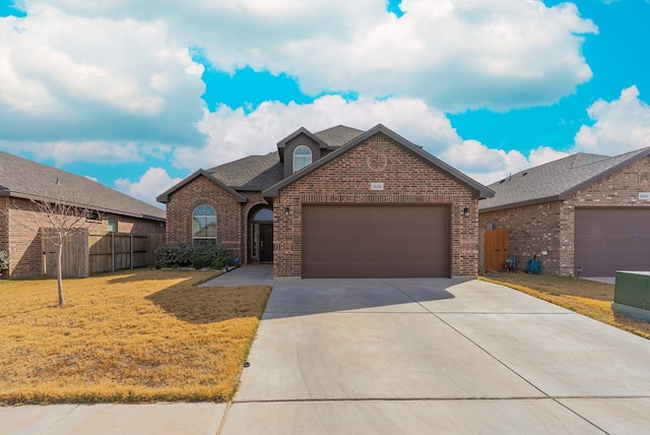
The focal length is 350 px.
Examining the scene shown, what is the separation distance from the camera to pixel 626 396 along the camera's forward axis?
4.07m

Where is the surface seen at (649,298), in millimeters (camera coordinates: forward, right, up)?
(7367, 6873, -1710)

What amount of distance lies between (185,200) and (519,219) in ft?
52.7

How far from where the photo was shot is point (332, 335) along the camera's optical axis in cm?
595

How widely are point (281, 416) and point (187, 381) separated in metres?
1.35

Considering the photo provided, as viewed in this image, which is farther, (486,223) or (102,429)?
(486,223)

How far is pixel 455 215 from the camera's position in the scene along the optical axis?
1169 cm

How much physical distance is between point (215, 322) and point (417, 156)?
8.33 metres

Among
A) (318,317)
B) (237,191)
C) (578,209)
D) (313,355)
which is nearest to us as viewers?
(313,355)

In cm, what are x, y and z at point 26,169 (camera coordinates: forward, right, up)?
(1661, -1423, 230)

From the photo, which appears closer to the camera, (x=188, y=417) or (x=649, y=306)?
(x=188, y=417)

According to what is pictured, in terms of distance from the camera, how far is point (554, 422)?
3.50 m

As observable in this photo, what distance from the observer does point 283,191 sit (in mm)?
11492

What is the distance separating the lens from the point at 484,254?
15000mm

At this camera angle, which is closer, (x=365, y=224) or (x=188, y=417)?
(x=188, y=417)

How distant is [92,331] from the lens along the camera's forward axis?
19.9 feet

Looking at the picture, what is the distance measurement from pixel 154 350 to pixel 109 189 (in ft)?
73.3

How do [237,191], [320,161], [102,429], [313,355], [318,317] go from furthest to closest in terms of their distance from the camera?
[237,191] > [320,161] > [318,317] > [313,355] > [102,429]

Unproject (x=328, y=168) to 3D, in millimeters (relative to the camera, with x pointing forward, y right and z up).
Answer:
(11539, 118, 1634)

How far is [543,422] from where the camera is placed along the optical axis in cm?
350

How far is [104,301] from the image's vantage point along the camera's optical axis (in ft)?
28.2

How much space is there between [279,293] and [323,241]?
2897 mm

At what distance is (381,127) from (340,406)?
9.30 metres
